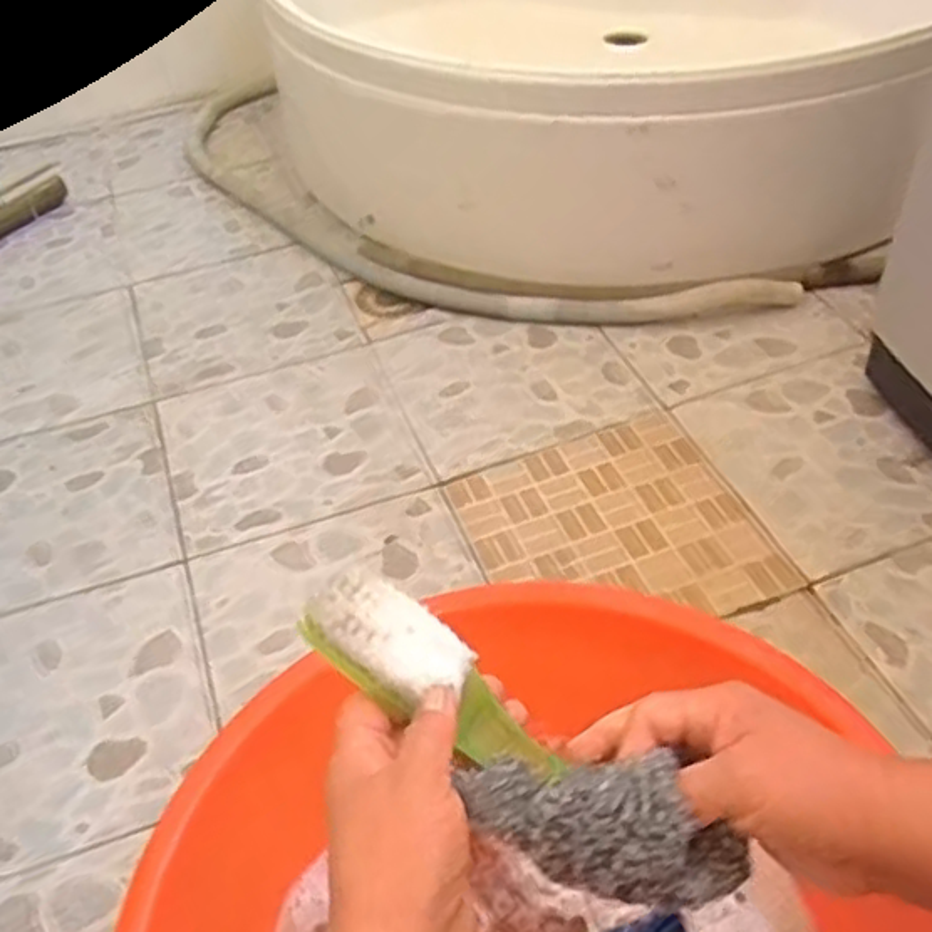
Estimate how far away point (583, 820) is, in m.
0.35
